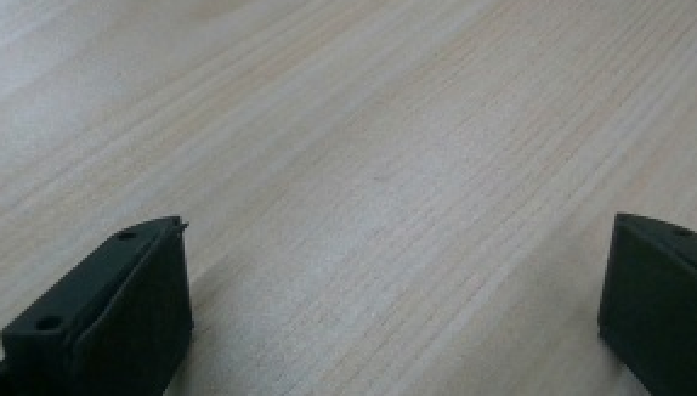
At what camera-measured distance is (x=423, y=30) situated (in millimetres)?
145

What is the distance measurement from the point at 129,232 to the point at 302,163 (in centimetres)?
4.9

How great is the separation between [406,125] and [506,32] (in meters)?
0.043

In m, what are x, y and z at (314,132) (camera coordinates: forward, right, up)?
(0.127, -0.008, 0.016)

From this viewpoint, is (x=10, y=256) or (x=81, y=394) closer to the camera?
(x=81, y=394)

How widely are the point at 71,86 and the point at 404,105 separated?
0.084 meters

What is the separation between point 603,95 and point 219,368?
0.368ft

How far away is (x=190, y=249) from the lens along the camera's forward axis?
0.369 feet

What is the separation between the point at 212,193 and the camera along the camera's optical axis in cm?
11.9

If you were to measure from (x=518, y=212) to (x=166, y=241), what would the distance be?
0.075 metres

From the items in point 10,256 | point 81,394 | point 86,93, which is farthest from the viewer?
point 86,93

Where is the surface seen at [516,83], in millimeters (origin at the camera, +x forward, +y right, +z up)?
(135, 43, 29)

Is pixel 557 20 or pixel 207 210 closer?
pixel 207 210

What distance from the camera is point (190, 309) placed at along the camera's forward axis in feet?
0.345

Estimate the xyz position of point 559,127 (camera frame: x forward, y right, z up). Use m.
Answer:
(0.129, 0.052, 0.017)

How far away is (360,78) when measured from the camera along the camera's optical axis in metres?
0.136

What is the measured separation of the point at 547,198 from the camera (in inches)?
4.68

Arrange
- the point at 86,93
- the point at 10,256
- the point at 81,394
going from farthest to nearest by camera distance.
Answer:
the point at 86,93 > the point at 10,256 > the point at 81,394

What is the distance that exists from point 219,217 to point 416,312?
1.85 inches

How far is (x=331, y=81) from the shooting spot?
135mm

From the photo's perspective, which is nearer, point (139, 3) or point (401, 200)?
point (401, 200)

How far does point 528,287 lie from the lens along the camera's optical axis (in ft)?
0.356

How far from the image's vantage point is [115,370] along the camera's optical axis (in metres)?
0.067
